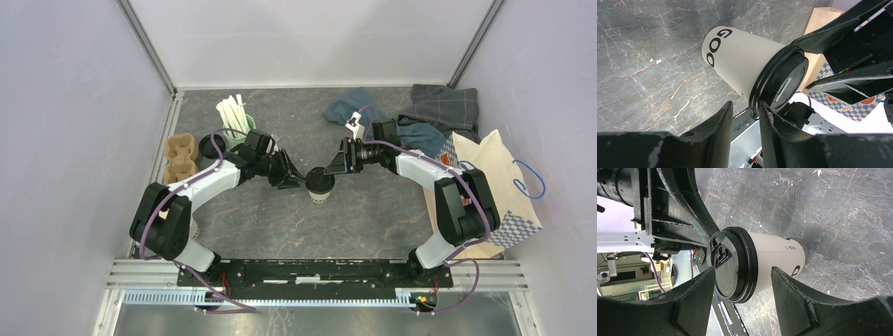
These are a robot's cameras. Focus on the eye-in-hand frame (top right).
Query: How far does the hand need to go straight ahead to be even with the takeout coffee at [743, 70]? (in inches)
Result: 1.1
